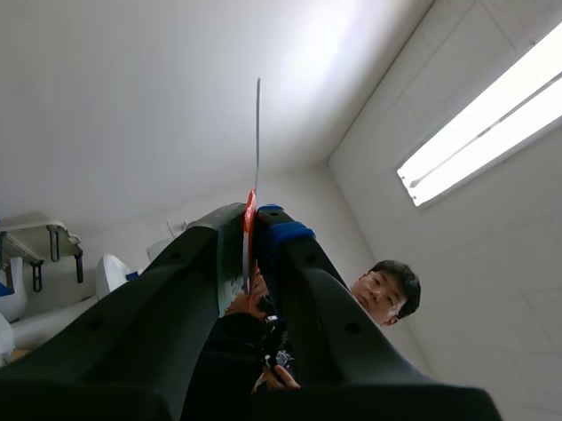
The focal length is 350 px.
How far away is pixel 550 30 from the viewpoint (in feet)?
3.927

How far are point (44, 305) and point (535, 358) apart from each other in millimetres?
2943

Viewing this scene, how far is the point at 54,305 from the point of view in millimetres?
2339

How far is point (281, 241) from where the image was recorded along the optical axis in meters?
0.100

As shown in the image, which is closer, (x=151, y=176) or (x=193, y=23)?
(x=193, y=23)

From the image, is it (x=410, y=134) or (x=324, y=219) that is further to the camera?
(x=324, y=219)

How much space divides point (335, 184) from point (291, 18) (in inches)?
68.12

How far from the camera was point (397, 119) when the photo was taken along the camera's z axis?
2.043 metres

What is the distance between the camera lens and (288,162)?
2.680m

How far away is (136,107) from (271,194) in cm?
146.8

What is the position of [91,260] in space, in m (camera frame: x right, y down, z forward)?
(-1.357, 0.358, 2.484)

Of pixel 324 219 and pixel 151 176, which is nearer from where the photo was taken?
pixel 151 176

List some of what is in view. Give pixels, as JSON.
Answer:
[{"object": "thin strip", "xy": [257, 138]}]

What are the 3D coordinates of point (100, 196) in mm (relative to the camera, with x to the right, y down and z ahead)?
(-1080, -83, 2084)

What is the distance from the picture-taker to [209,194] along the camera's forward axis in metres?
2.645

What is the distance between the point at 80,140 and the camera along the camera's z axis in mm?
1579

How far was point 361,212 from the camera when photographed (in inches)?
108.72

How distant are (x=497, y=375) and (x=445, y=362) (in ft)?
1.438
